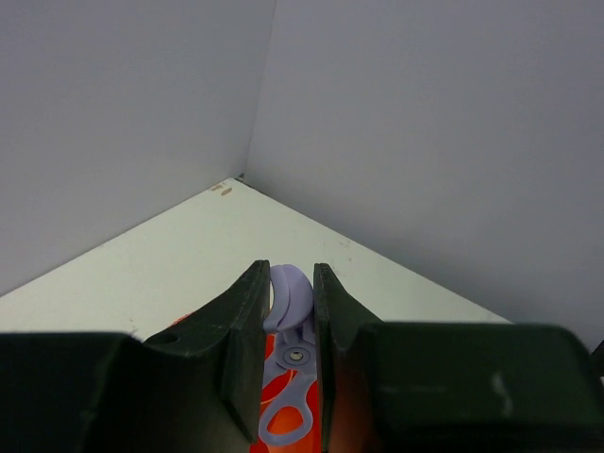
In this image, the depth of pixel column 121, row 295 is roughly 40 centimeters.
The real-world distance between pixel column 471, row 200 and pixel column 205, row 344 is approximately 55 centimeters.
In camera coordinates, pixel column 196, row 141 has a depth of 53 centimeters.
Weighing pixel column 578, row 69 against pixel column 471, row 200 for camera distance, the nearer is pixel column 578, row 69.
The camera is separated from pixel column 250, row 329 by 11 centimeters.
